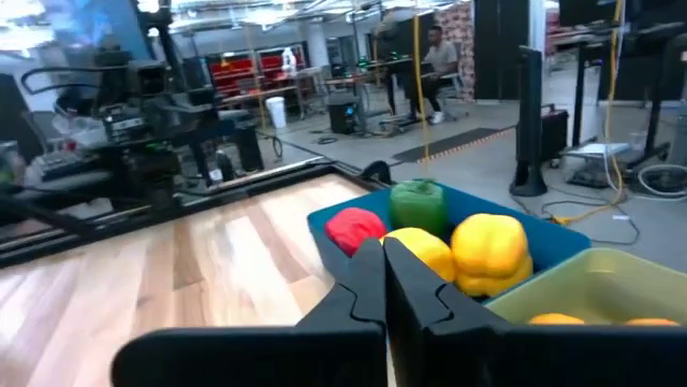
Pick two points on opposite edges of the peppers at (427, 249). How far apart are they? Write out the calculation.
Physical size: about 6.4 cm
Edges: (397, 229), (453, 266)
Size in the image = sqrt((453 - 397)^2 + (266 - 229)^2) = 67 px
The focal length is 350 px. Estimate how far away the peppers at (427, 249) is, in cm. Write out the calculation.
Depth = focal length * physical size / size in the image = 350 * 6.4 / 67 = 33.4 cm
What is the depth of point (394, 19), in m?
3.755
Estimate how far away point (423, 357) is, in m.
0.063
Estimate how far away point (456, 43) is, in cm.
469.3
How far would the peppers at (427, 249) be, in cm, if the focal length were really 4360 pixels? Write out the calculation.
Depth = focal length * physical size / size in the image = 4360 * 6.4 / 67 = 416.5 cm
